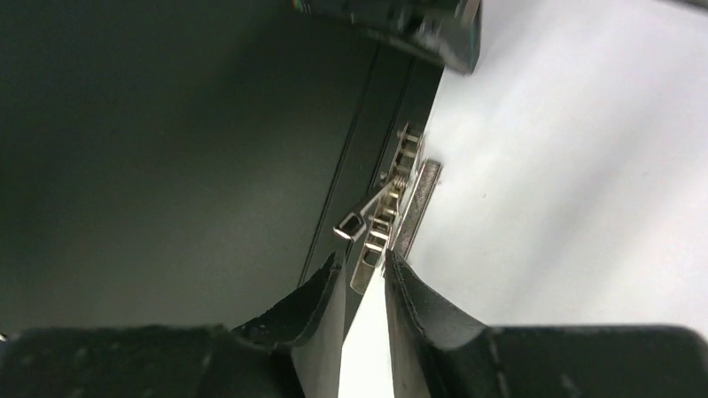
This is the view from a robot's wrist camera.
For the fingers to line up with the clip at (389, 208), the hand should shift 0.5 inches to the right.
The approach depth from the fingertips to the clip at (389, 208) is about 2.2 inches.
Counting only the direction the gripper points, the folder at (172, 133) is ahead of the jaw tips by 3.8 inches.
The off-center distance of the folder at (172, 133) from the gripper centerline is 4.5 inches to the left.
